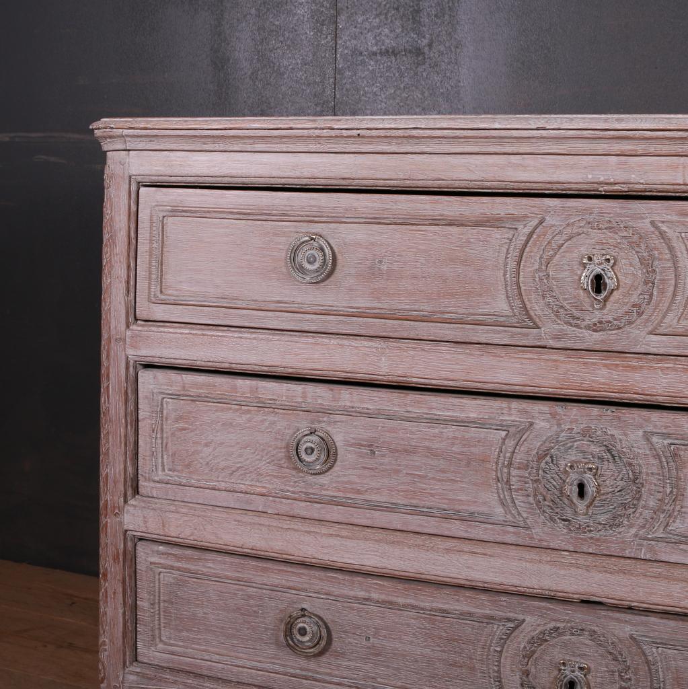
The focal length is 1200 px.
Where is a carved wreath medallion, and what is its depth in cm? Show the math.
Location: (596, 315)
Edges: (540, 292), (654, 258)
Size in the image = sqrt((654 - 540)^2 + (292 - 258)^2) = 119 px
True size: about 14.0 cm
Depth = focal length * true size / size in the image = 1200 * 14.0 / 119 = 141.2 cm
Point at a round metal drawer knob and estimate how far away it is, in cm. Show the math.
Location: (313, 451)
Edges: (296, 434), (331, 467)
Size in the image = sqrt((331 - 296)^2 + (467 - 434)^2) = 48 px
True size: about 6.1 cm
Depth = focal length * true size / size in the image = 1200 * 6.1 / 48 = 152.5 cm
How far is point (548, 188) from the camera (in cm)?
140.5
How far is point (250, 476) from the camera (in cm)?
153.6
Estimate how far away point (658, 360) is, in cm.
139.6
